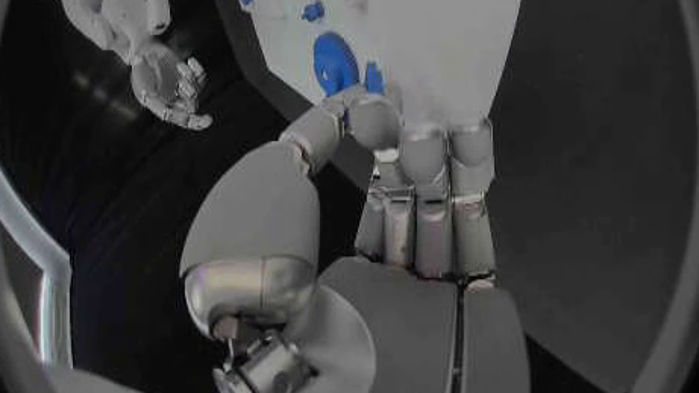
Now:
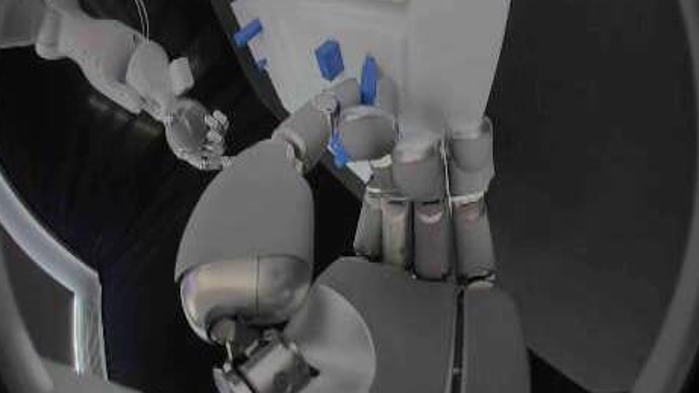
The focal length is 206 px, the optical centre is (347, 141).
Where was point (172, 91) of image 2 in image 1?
[146, 30]
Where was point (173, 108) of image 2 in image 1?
[145, 50]
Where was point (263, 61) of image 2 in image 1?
out of view
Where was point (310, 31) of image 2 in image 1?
out of view
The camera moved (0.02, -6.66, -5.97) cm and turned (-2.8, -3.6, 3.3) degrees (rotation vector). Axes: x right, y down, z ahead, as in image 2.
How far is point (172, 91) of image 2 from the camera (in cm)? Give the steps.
Same point in image 1: (146, 30)
Lens distortion: too large to triangulate
Depth ≈ 28.8 cm
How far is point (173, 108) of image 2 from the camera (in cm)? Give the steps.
Same point in image 1: (145, 50)
Lens distortion: too large to triangulate
Depth ≈ 29.8 cm
